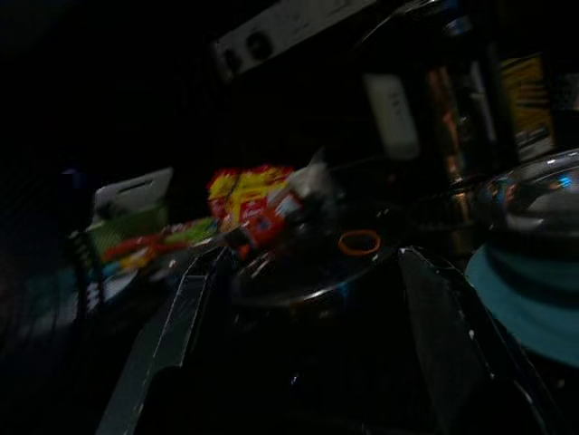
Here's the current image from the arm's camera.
The actual distance between point (296,38) and point (182,356) is close to 695 millimetres.
Point (65,267) sits 411 millimetres from the camera.
The estimated depth of point (182,356) from the camera is 65 millimetres.
The distance from the camera to point (296,38) is 669 millimetres.
As far as I can tell, point (246,186) is 659 millimetres from the camera.
